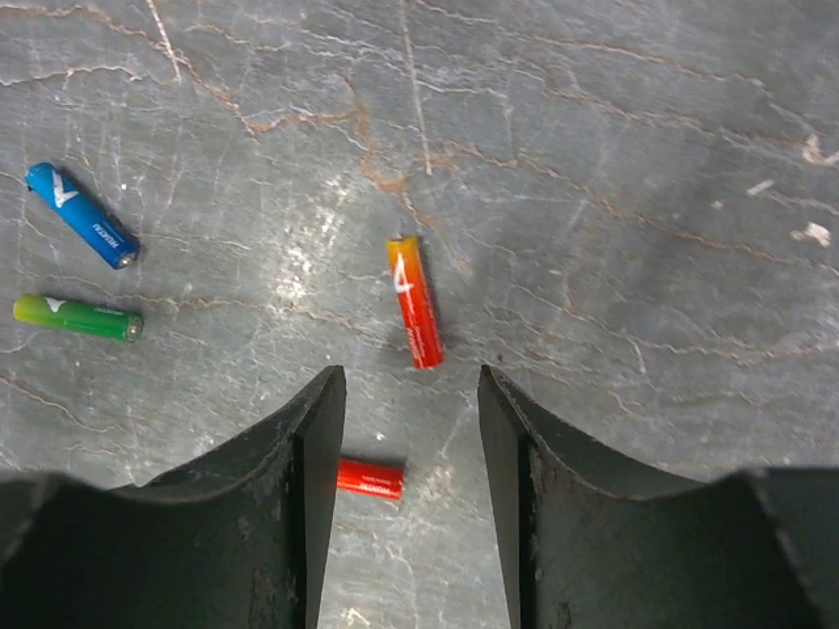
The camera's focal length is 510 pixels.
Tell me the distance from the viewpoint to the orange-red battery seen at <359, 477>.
About 6.9 inches
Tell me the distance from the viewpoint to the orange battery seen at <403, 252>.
About 6.4 inches
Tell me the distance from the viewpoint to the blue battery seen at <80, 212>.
About 6.7 inches
